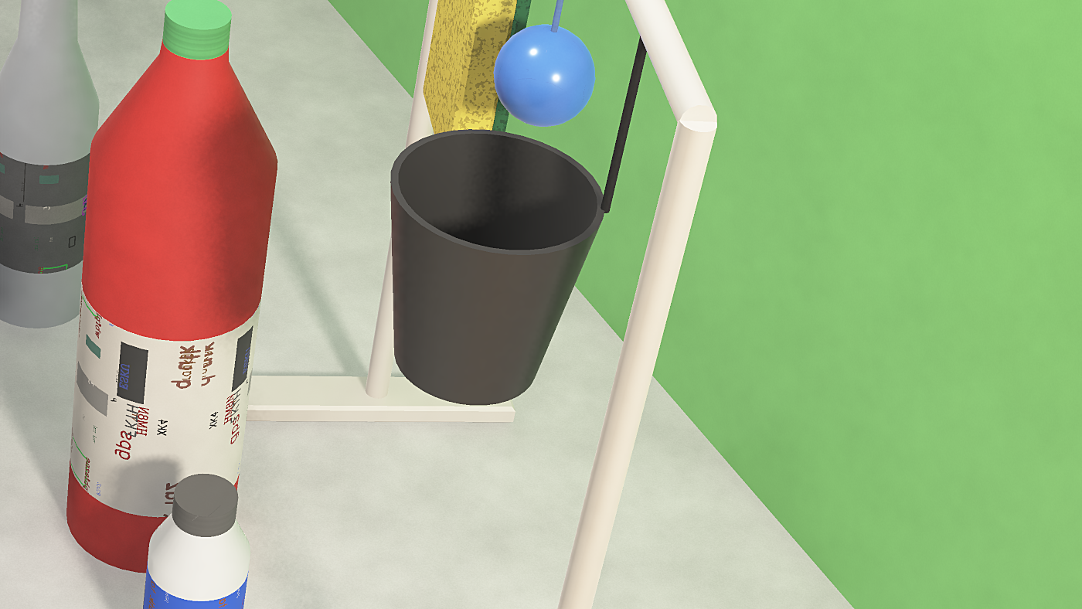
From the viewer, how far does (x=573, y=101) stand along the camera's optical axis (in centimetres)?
94.8

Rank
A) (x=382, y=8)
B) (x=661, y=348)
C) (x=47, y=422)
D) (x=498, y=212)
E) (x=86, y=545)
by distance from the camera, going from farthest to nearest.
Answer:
(x=382, y=8)
(x=661, y=348)
(x=47, y=422)
(x=86, y=545)
(x=498, y=212)

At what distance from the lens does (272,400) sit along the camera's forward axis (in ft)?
4.24

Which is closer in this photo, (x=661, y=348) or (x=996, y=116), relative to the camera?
(x=996, y=116)

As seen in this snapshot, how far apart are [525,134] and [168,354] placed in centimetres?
42.9

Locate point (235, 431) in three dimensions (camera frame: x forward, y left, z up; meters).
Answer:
(1.159, 0.155, -0.065)

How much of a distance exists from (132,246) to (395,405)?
0.918ft

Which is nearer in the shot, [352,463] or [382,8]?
[352,463]

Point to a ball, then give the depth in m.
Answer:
(544, 76), 0.940 m

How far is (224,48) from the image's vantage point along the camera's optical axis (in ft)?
3.41

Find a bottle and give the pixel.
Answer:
(168, 288)

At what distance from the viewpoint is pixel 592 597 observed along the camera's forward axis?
89.5cm

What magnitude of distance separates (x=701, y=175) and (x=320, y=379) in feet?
1.89

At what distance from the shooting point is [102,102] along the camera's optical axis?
1.52 m

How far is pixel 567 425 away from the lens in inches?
52.69

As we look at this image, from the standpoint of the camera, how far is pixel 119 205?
1054mm

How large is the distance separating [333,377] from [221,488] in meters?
0.25

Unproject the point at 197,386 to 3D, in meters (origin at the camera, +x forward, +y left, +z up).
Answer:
(1.114, 0.168, -0.040)

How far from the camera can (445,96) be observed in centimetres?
104.0
